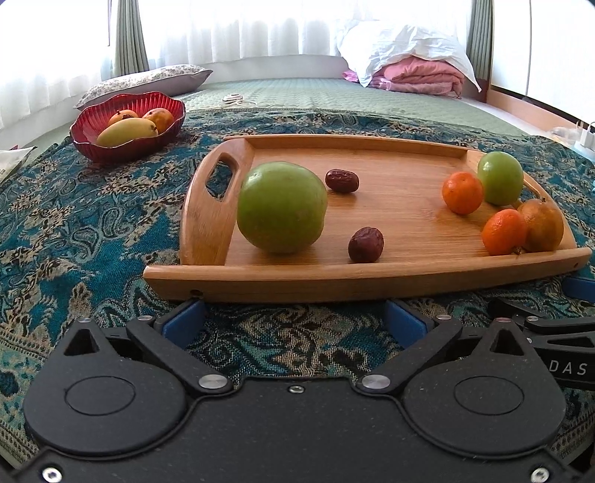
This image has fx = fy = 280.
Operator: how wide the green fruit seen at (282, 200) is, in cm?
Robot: 5.2 cm
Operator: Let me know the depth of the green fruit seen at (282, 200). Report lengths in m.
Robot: 0.154 m
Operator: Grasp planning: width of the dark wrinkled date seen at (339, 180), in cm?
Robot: 2.1 cm
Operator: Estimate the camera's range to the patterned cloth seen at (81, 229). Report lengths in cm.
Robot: 22.6 cm
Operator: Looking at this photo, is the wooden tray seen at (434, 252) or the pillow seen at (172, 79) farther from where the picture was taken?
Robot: the pillow
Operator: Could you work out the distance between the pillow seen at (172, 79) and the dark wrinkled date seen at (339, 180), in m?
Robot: 1.216 m
